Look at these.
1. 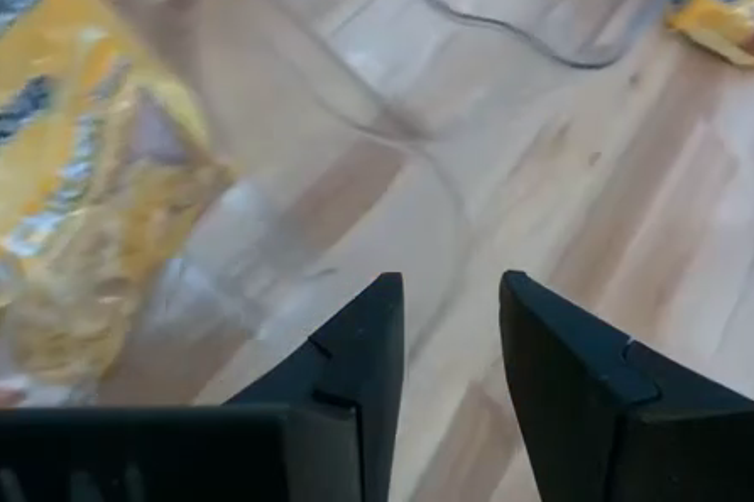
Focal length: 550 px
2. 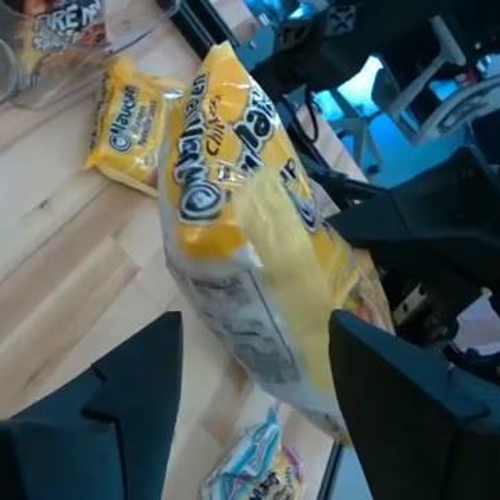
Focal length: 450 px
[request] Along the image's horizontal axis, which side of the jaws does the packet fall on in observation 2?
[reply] Left
